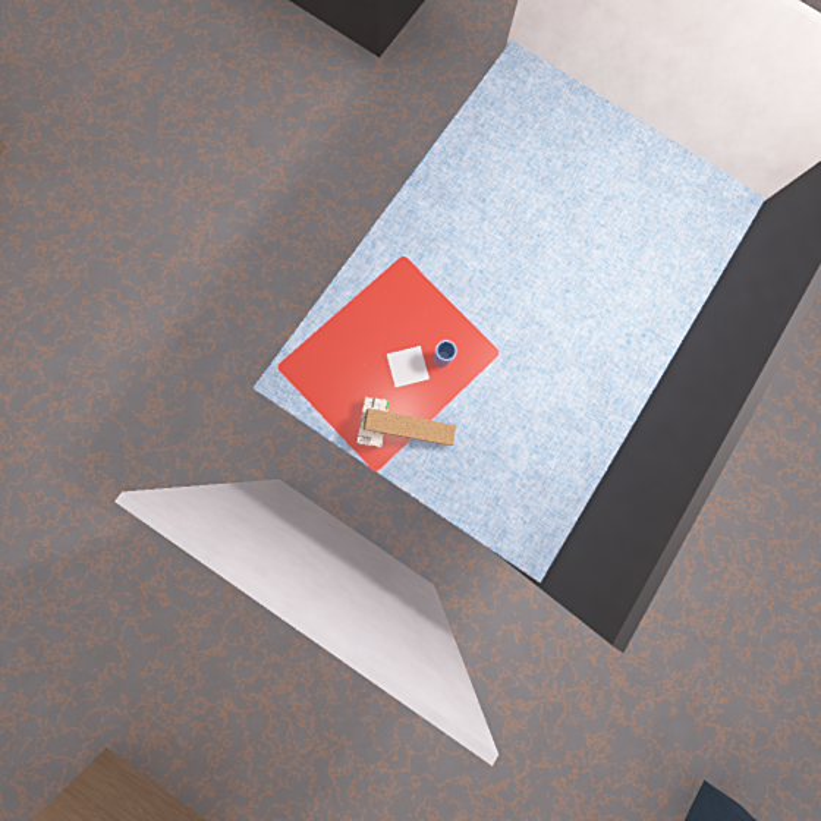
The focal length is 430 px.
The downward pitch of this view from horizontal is 82°.
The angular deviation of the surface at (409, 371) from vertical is 90°.
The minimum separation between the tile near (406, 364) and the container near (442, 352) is 2 centimeters.
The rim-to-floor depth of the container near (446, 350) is 7 centimeters.
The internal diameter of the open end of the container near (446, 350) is 4 centimeters.
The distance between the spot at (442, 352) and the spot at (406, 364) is 9 centimeters.
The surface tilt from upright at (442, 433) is 76°.
